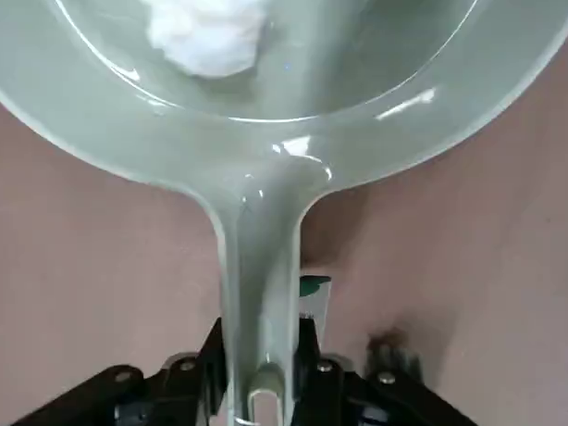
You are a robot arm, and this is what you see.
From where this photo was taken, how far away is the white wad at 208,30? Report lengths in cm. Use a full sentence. Along the camera's viewing axis, the white wad at 208,30 is 15.9 centimeters out.
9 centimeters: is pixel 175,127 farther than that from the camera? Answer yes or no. Yes
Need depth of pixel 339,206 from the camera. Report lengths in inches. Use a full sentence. From where the picture was taken, pixel 339,206 is about 7.6 inches away.
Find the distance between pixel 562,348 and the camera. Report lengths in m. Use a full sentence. In camera coordinates, pixel 562,348 has a depth of 0.226 meters.
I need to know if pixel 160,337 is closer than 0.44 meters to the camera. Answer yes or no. Yes
